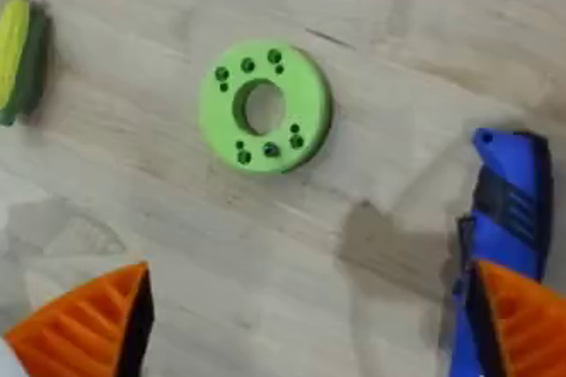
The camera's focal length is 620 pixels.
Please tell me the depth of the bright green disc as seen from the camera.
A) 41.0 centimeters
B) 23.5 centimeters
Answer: A
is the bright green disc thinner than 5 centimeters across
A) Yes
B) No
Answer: B
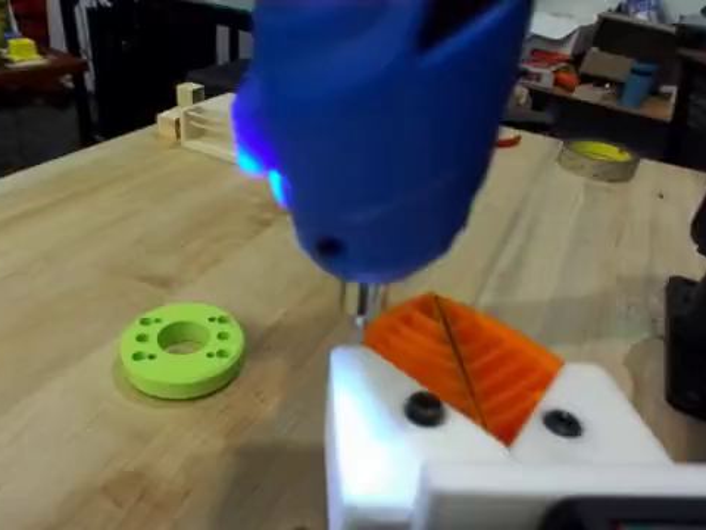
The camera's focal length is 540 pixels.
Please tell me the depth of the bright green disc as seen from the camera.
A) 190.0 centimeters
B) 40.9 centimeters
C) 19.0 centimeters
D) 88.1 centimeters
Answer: B
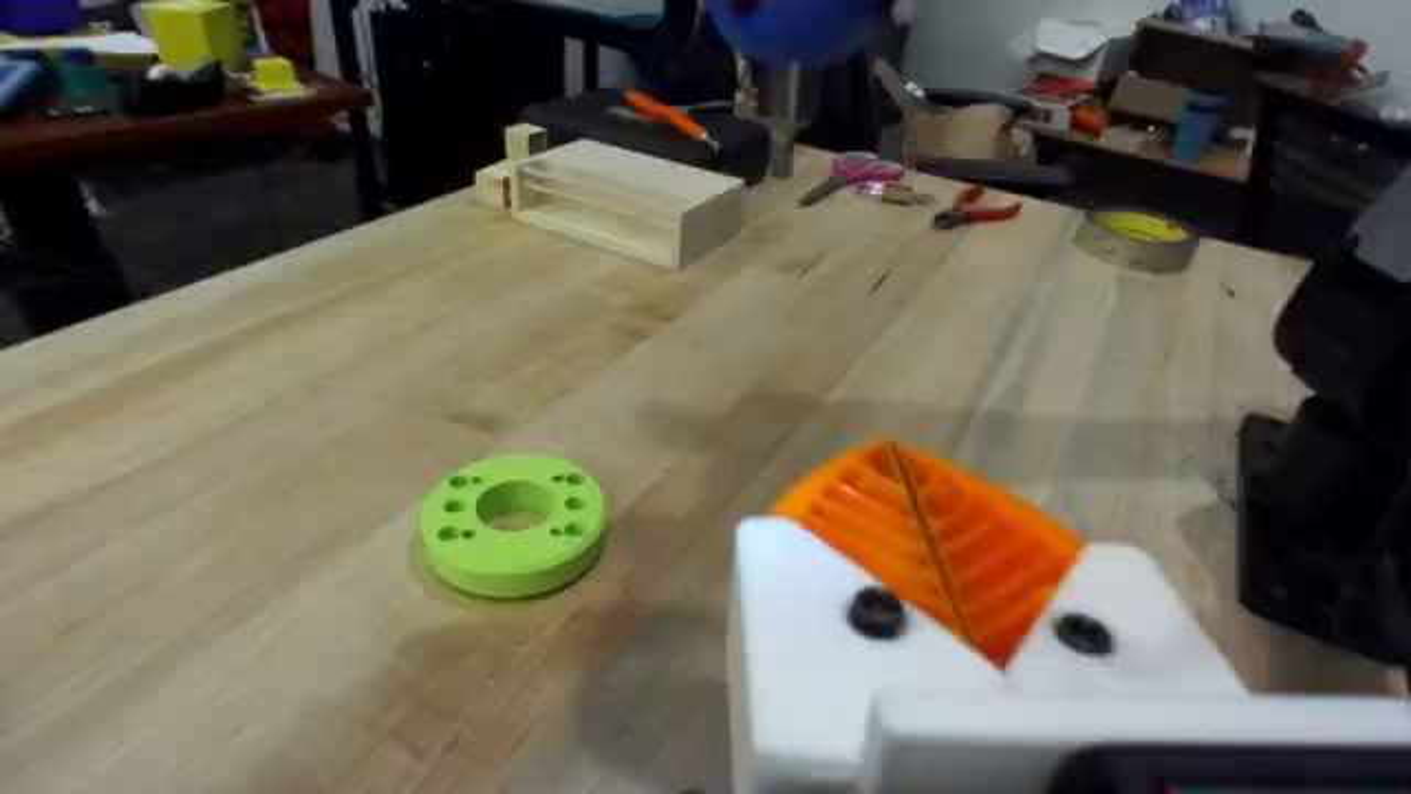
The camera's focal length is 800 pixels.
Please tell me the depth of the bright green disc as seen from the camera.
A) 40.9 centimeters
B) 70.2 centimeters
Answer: A
